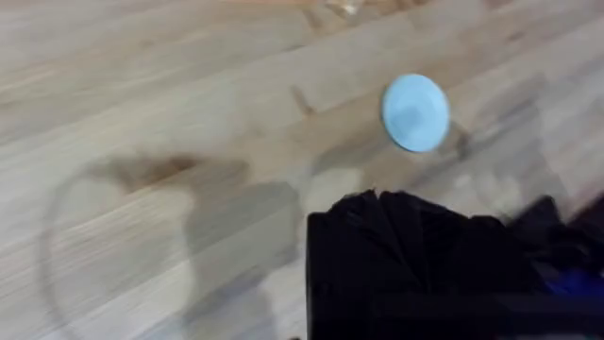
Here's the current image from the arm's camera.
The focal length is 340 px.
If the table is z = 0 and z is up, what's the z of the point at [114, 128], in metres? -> Approx. 0.000m.
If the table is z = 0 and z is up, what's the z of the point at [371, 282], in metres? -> Approx. 0.316m.
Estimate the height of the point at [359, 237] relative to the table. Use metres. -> Approx. 0.299m.
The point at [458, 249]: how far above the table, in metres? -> Approx. 0.316m.
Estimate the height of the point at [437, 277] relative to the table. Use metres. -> Approx. 0.320m.
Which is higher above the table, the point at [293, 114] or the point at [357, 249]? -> The point at [357, 249].
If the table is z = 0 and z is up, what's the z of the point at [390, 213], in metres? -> Approx. 0.288m.
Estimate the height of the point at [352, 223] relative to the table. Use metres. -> Approx. 0.290m.
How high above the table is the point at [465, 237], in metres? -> Approx. 0.314m.
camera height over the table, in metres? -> Approx. 0.407m.
